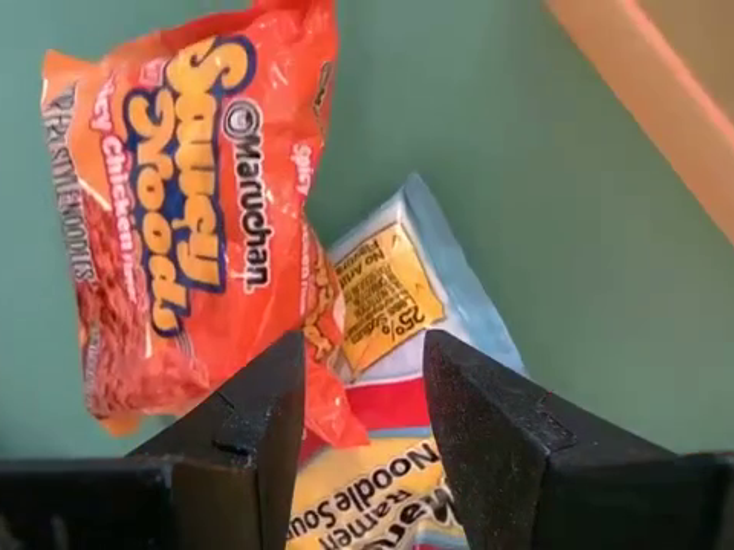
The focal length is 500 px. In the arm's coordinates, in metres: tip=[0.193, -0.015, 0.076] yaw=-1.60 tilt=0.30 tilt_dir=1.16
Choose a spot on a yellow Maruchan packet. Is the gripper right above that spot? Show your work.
Yellow Maruchan packet: pixel (373, 501)
Where the gripper would land: (409, 290)
Offset right in the image: about -0.006 m
Offset up in the image: about -0.068 m
Image right, in the arm's axes = (cos(yaw), sin(yaw)) = (cos(-1.60), sin(-1.60)) = (-0.029, -1.000)
Image up, in the arm's axes = (-sin(yaw), cos(yaw)) = (1.000, -0.029)
Move = offset right * image right + offset up * image up = -0.006 * (-0.029, -1.000) + (-0.068) * (1.000, -0.029) = (-0.068, 0.008) m
Target = tip + move = (0.193, -0.015) + (-0.068, 0.008) = (0.125, -0.007) m
Length of the move = sqrt((-0.068)^2 + 0.008^2) = 0.068 m
Lined up (within 0.02 m)? 0.068 >= 0.02, so no
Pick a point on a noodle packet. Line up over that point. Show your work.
Noodle packet: pixel (184, 121)
Where the gripper would land: (409, 290)
Offset right in the image: about -0.063 m
Offset up in the image: about 0.051 m
Image right, in the arm's axes = (cos(yaw), sin(yaw)) = (cos(-1.60), sin(-1.60)) = (-0.029, -1.000)
Image up, in the arm's axes = (-sin(yaw), cos(yaw)) = (1.000, -0.029)
Move = offset right * image right + offset up * image up = -0.063 * (-0.029, -1.000) + 0.051 * (1.000, -0.029) = (0.053, 0.062) m
Target = tip + move = (0.193, -0.015) + (0.053, 0.062) = (0.246, 0.047) m
Length of the move = sqrt(0.053^2 + 0.062^2) = 0.082 m
Lined up before the move (within 0.02 m)? 0.082 >= 0.02, so no
